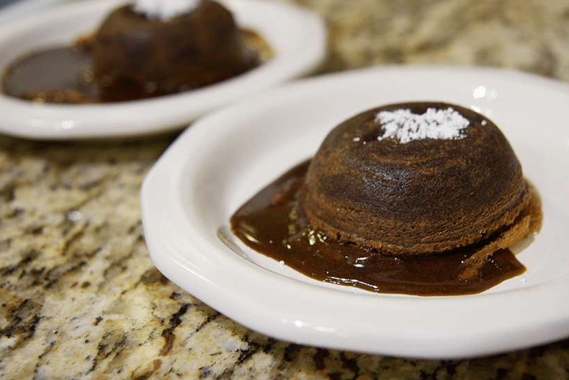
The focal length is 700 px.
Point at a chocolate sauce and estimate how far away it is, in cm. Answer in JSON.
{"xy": [349, 259], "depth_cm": 22.8}
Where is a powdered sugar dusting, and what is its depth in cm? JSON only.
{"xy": [422, 124], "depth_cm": 23.7}
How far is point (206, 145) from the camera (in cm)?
26.6
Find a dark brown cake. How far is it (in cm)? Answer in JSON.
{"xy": [415, 185], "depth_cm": 22.4}
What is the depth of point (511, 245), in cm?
23.2
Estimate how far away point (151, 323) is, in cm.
21.3
